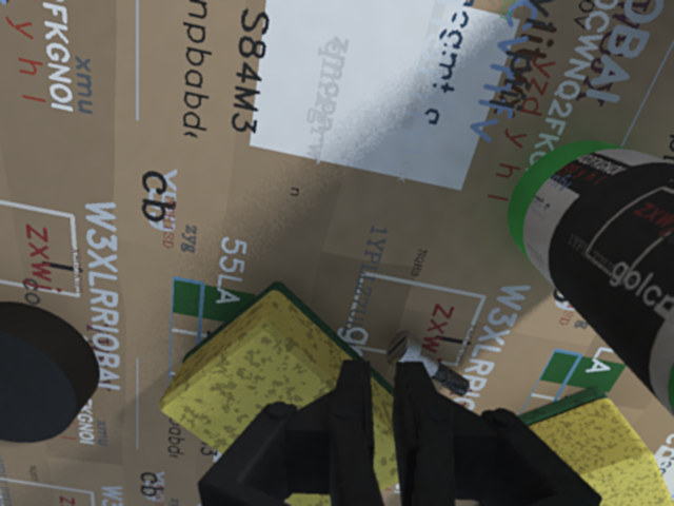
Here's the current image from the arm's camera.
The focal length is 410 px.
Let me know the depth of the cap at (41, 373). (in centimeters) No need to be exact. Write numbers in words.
sixteen centimetres

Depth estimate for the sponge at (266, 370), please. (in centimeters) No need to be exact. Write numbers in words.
fourteen centimetres

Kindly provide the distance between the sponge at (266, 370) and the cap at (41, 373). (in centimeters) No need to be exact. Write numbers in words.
nine centimetres

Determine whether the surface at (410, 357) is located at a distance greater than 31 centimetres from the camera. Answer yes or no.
no

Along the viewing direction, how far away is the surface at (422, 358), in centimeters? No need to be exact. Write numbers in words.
sixteen centimetres

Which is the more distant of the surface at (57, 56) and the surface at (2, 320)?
the surface at (2, 320)

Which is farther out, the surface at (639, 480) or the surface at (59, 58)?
the surface at (639, 480)

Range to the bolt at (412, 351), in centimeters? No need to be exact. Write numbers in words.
sixteen centimetres

